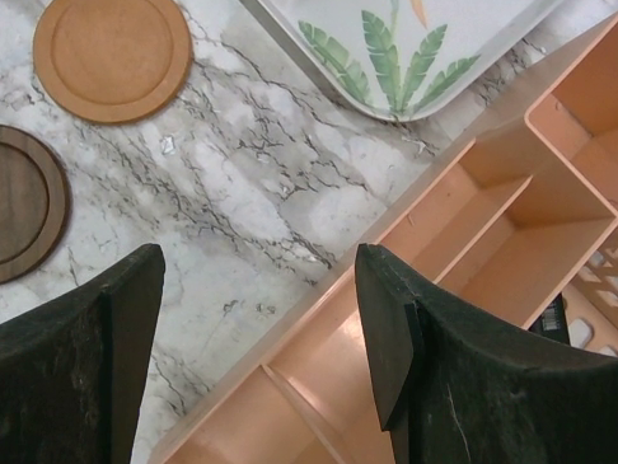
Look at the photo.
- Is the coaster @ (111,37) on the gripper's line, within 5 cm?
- No.
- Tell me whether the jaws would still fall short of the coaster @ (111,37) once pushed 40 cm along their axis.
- No.
